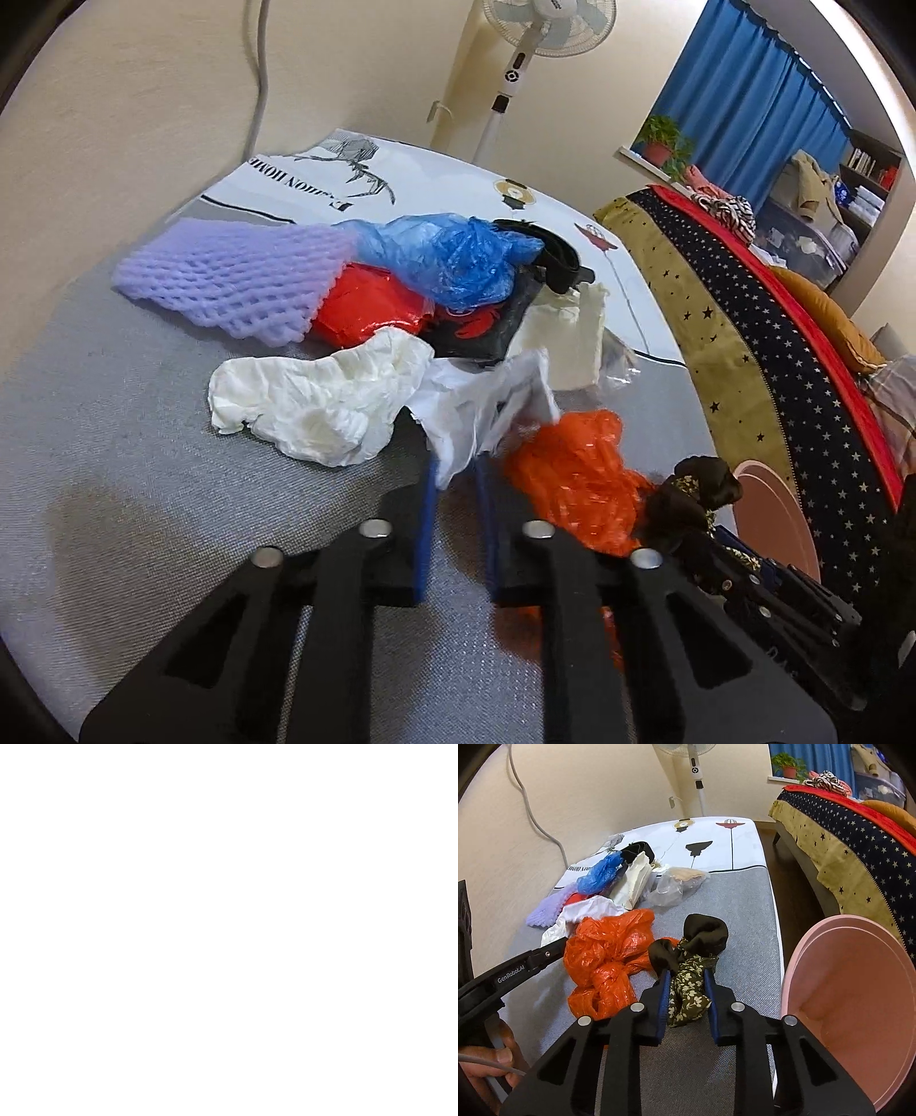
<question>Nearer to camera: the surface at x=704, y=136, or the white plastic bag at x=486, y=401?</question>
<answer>white plastic bag at x=486, y=401</answer>
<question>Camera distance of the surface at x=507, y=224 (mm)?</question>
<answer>228</answer>
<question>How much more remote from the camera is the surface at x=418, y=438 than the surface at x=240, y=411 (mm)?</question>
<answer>36</answer>
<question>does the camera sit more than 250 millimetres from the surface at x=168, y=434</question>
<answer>no</answer>
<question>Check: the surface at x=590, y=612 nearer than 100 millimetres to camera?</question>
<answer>yes</answer>
